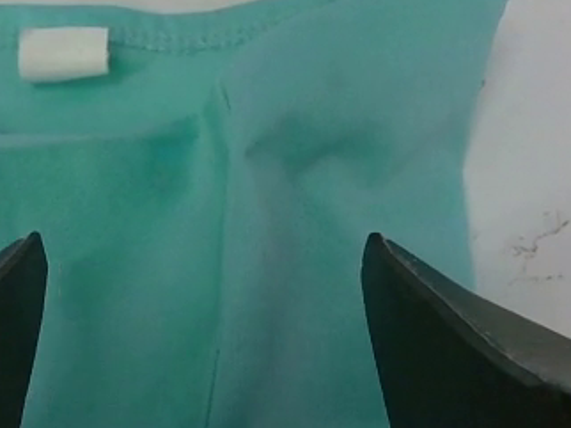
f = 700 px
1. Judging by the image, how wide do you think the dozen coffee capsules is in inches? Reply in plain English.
I don't see the dozen coffee capsules anywhere in the frame.
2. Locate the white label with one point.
(62, 54)
